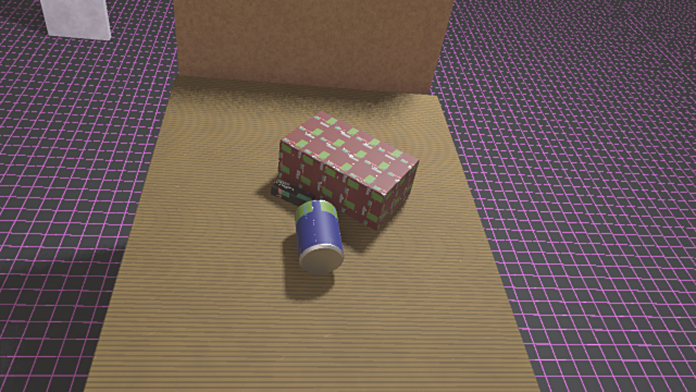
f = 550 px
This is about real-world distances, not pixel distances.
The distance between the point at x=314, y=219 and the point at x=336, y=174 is 11.8 centimeters.
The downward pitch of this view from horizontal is 42 deg.
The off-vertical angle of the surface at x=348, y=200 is 0 deg.
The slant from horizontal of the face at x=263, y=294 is 0 deg.
